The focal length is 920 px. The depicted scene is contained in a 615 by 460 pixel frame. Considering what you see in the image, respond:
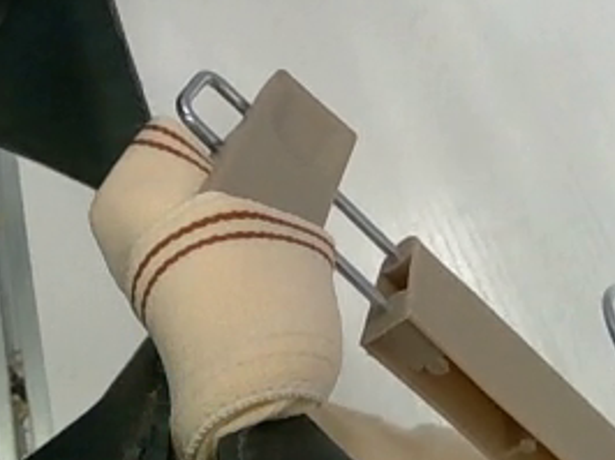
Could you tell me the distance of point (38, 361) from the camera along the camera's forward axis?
1.410ft

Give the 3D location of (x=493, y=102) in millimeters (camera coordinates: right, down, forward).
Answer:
(88, -61, 444)

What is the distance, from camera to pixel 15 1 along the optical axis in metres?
0.206

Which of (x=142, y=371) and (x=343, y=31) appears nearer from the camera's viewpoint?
(x=142, y=371)

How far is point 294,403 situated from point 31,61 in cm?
12.7

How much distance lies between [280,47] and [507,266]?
168 mm

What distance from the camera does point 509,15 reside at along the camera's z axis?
1.524 ft

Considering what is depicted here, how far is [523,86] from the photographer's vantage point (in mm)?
445

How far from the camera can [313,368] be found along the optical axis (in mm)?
111

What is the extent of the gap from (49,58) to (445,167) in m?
0.263

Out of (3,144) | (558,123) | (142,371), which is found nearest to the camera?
(142,371)

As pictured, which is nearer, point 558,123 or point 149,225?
point 149,225

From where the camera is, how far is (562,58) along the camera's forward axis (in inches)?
17.63

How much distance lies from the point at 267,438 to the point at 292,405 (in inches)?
0.44

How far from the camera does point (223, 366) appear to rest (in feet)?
0.350

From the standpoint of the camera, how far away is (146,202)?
131mm

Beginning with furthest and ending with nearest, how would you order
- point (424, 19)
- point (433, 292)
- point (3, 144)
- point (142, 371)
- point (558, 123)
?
point (424, 19) > point (558, 123) > point (3, 144) > point (433, 292) > point (142, 371)

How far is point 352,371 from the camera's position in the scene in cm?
39.9

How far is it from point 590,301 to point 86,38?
0.874ft

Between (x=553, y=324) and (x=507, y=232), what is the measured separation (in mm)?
47

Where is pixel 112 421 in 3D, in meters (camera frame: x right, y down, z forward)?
(-0.021, 0.021, 0.099)

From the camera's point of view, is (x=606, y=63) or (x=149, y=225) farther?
(x=606, y=63)

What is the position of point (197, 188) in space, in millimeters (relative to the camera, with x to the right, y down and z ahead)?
(-16, -6, 131)
